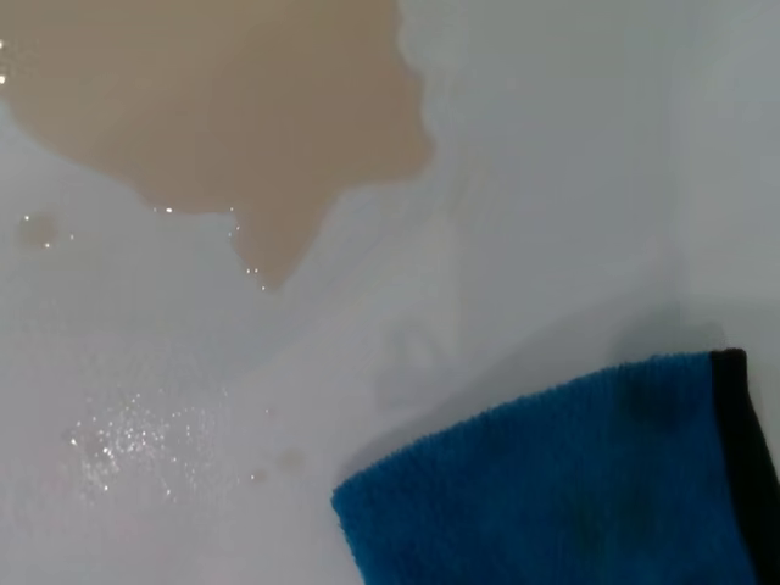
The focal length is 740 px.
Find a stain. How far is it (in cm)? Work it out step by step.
Pixel: (250, 109)
Edges: (44, 144), (430, 144)
Size in the image = 430 - 44 = 386 px
Physical size: about 11.0 cm
Distance = focal length * physical size / size in the image = 740 * 11.0 / 386 = 21.1 cm
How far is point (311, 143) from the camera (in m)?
0.212
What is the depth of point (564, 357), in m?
0.211
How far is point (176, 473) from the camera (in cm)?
20.5
